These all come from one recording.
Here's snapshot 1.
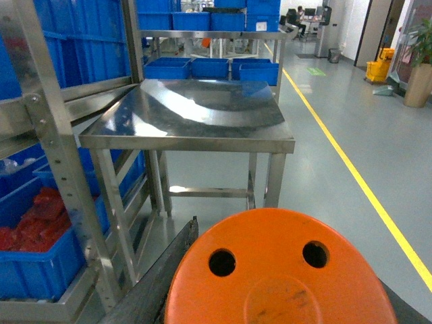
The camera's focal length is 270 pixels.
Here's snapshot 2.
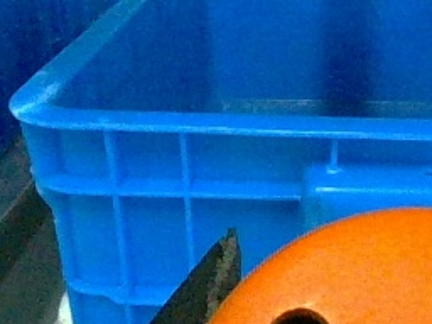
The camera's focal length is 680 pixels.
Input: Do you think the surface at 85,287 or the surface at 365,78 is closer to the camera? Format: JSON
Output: {"result": "surface at 85,287"}
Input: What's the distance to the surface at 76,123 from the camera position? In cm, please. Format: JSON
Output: {"result_cm": 23.9}
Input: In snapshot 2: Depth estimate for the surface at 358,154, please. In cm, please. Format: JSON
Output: {"result_cm": 23.4}
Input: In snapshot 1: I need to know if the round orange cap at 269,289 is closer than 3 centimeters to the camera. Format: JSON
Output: {"result": false}
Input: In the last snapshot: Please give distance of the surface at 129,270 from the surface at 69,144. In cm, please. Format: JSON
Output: {"result_cm": 5.4}
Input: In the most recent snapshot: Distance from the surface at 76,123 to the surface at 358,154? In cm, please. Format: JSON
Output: {"result_cm": 9.8}
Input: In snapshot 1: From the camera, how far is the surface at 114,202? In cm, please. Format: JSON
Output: {"result_cm": 80.7}
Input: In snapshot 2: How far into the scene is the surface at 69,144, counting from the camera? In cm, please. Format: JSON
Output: {"result_cm": 25.2}
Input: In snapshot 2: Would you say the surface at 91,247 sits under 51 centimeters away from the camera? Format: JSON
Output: {"result": true}
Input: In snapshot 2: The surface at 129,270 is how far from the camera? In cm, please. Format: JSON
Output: {"result_cm": 26.9}
